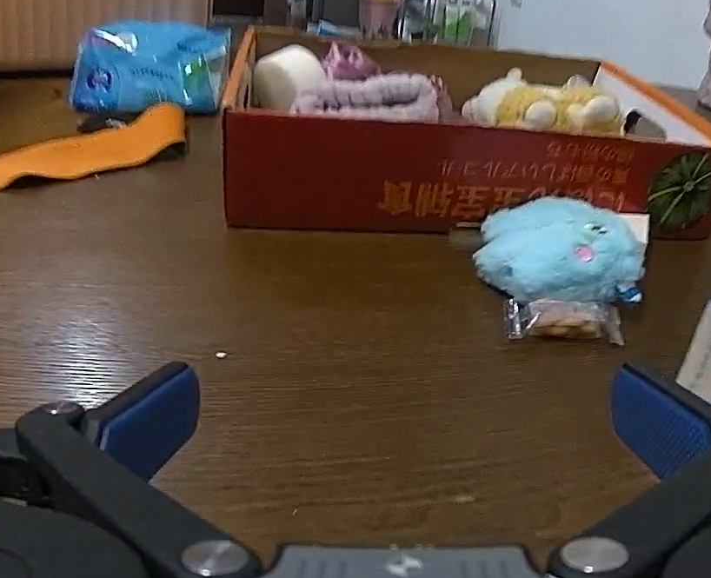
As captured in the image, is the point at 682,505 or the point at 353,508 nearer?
the point at 682,505

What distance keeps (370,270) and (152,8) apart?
15.70 inches

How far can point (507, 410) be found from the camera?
257 millimetres

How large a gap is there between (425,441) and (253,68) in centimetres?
33.5

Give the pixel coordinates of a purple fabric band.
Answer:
[368, 95]

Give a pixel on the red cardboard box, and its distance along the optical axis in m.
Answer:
(472,186), 0.360 m

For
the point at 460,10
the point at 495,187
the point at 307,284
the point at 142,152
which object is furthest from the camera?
the point at 460,10

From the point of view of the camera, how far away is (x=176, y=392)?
12.8cm

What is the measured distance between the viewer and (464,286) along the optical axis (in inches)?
13.12

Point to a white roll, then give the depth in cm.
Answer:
(285, 69), 46.5 cm

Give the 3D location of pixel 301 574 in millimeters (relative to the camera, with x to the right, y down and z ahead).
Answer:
(-6, 29, 62)

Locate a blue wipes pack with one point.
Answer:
[150, 69]

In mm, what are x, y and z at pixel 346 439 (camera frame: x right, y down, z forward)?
(-4, 56, 239)

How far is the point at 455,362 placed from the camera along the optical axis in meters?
0.28

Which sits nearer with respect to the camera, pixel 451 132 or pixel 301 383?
pixel 301 383

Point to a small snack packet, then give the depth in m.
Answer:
(563,321), 0.295 m

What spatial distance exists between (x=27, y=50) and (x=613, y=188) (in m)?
0.55

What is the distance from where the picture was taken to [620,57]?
1.38 meters

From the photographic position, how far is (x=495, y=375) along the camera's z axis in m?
0.28

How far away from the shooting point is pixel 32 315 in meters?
0.28

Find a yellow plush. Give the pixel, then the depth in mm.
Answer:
(541, 103), 446 mm

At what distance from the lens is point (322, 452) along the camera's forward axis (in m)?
0.23

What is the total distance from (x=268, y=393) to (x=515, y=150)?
0.640 ft
